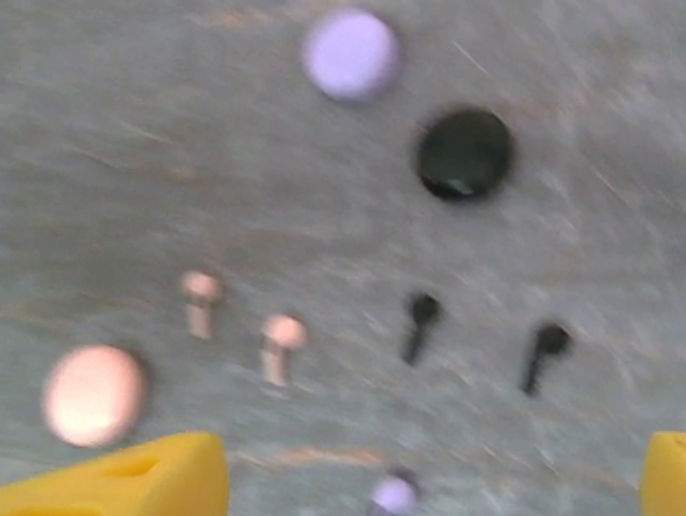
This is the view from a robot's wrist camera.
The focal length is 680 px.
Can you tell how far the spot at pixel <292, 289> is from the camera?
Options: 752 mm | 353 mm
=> 353 mm
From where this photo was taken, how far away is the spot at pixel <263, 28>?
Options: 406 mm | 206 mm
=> 406 mm
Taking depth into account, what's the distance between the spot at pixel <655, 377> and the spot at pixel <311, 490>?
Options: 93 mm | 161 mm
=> 161 mm
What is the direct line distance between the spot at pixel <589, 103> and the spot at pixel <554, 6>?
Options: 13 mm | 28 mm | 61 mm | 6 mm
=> 61 mm
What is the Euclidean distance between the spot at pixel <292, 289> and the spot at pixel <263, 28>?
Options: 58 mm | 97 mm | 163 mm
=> 163 mm
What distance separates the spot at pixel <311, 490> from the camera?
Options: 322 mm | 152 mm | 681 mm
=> 322 mm
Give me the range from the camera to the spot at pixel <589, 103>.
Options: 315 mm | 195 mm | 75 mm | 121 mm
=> 315 mm
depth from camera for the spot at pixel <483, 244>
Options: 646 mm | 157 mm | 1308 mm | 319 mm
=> 319 mm
